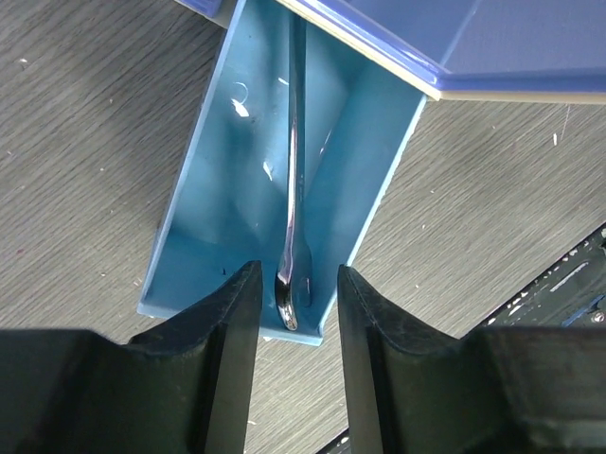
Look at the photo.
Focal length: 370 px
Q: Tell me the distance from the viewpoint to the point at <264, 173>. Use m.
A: Somewhere near 0.203 m.
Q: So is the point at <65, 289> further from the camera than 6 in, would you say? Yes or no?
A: yes
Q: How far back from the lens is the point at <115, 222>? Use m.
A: 0.188 m from the camera.
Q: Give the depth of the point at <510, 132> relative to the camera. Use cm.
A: That's 24.0 cm.
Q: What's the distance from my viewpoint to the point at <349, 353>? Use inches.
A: Somewhere near 4.0 in.
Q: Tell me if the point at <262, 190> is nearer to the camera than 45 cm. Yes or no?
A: yes
